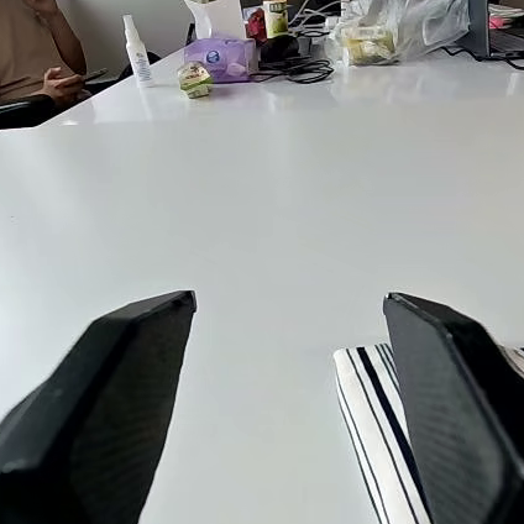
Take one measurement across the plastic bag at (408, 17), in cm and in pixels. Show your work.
Physical size ~ 23.8 cm
Endpoints: (341, 17), (467, 17)
Apparent size = 467 - 341 = 126 px
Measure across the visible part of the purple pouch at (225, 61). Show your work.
Physical size ~ 12.0 cm
Endpoints: (185, 61), (253, 61)
Apparent size = 253 - 185 = 68 px
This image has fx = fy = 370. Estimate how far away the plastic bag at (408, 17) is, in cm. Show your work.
Depth = focal length * physical size / apparent size = 370 * 23.8 / 126 = 69.9 cm
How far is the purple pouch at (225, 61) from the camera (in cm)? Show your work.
Depth = focal length * physical size / apparent size = 370 * 12.0 / 68 = 65.3 cm
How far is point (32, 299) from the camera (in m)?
0.237
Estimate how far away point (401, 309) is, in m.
0.091
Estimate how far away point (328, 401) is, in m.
0.164
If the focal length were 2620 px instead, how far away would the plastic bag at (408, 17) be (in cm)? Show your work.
Depth = focal length * physical size / apparent size = 2620 * 23.8 / 126 = 494.9 cm
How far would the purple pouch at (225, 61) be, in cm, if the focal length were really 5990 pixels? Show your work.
Depth = focal length * physical size / apparent size = 5990 * 12.0 / 68 = 1057.1 cm
